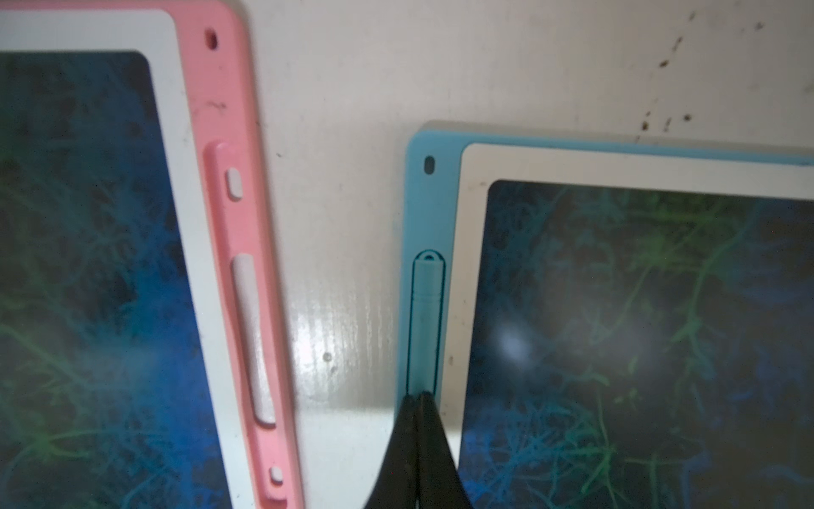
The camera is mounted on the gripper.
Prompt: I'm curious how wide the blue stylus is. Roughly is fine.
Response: 1 cm

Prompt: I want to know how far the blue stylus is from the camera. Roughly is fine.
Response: 9 cm

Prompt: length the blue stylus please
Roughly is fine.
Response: 5 cm

